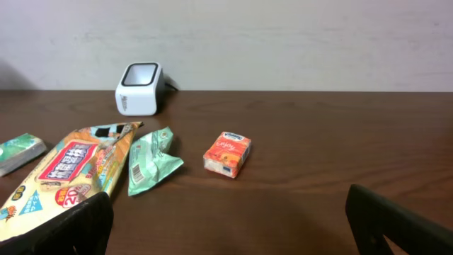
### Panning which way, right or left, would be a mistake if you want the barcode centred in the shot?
right

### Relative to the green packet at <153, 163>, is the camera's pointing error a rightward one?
yes

